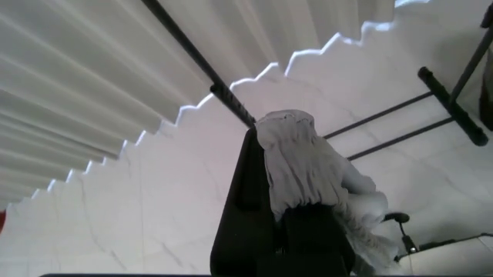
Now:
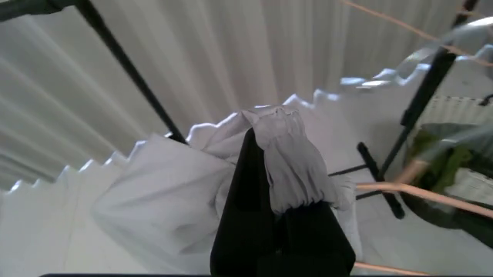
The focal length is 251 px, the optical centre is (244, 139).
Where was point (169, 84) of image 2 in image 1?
[201, 42]
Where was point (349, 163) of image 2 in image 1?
[410, 93]
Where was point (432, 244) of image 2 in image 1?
out of view
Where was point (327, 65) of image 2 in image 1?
out of view
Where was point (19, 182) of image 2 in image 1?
[92, 163]
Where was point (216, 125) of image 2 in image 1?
[254, 79]
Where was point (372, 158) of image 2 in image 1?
[439, 83]
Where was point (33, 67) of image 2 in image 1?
[74, 49]
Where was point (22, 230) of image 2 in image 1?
[103, 201]
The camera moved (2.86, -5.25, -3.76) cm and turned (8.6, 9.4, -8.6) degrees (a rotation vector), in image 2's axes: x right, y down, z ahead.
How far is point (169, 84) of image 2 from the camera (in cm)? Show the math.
In image 1: (201, 42)
Lens distortion: small
Without the rotation = (201, 42) rotated by (-8.6, -9.4, 8.6) degrees = (173, 72)
Shift in y = 72 - 84 = -12 px
Pixels from centre = 72 - 139 = -67 px
Depth = (focal length × move down - pixels from centre × move ahead) / shift = (251 × (-5.25) - (-67) × (-3.76)) / (-12) = (-1317.75 - 251.92) / (-12) = -1569.67 / (-12) = 130.8 cm
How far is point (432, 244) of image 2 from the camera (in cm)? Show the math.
In image 1: out of view, so can't triangulate
Depth ≈ 104.3 cm
